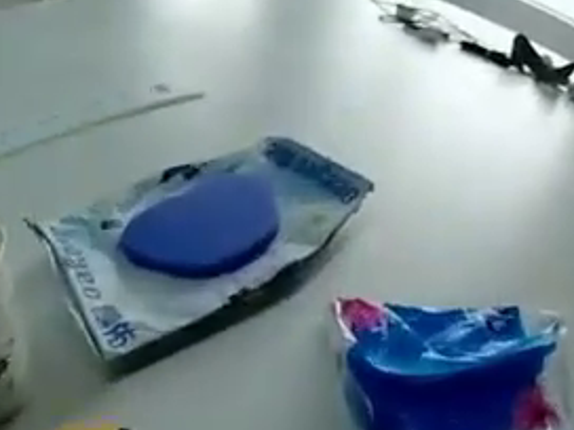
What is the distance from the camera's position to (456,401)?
0.651 ft

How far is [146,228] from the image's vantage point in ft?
0.876

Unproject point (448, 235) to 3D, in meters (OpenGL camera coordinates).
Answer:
(0.127, -0.015, -0.336)

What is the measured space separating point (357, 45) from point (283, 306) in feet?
1.991

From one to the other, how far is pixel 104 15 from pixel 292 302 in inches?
25.52

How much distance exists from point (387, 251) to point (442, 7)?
1541 millimetres

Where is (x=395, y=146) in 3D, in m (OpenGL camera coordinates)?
(0.109, 0.071, -0.443)

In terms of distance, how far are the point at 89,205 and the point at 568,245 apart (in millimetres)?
403

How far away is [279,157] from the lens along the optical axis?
0.345 meters

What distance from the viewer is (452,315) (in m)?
0.257

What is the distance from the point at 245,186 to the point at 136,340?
0.472ft

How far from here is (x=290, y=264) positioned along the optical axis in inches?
10.11

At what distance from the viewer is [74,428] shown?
0.173 metres

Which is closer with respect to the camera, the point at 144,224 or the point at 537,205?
the point at 144,224

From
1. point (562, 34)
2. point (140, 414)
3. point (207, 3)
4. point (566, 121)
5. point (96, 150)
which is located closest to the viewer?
point (140, 414)

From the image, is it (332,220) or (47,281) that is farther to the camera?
(332,220)

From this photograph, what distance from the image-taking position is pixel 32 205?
285 millimetres

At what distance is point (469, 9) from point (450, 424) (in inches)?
93.80

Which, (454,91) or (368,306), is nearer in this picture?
(368,306)

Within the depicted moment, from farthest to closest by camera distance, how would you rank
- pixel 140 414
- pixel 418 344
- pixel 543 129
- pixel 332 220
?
pixel 543 129 → pixel 332 220 → pixel 418 344 → pixel 140 414

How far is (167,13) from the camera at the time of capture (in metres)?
0.713

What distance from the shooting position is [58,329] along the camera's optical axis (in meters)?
0.213

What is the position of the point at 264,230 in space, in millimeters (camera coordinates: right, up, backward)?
(-14, -10, -279)
